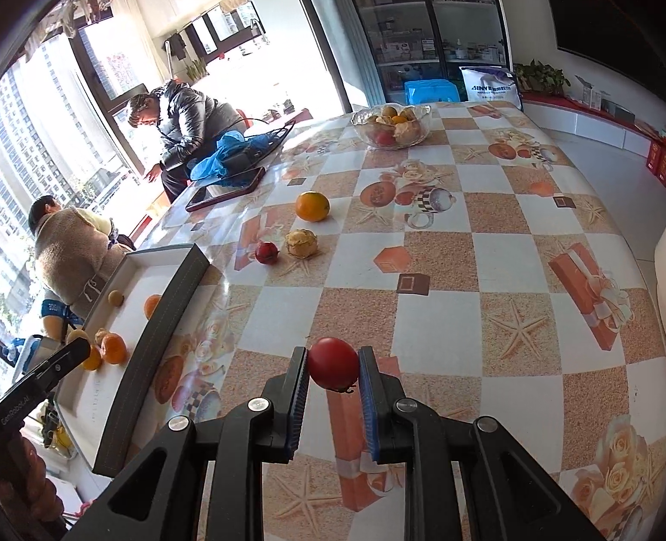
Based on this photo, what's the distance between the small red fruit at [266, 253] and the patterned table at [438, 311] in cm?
16.5 cm

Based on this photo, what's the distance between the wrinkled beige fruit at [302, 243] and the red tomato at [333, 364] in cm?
15.4 cm

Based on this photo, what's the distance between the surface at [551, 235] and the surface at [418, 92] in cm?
127.9 cm

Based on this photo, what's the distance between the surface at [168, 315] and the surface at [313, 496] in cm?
22.3 cm

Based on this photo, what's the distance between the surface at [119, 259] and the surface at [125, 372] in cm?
92.4 cm

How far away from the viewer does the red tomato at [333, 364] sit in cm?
10.3 cm

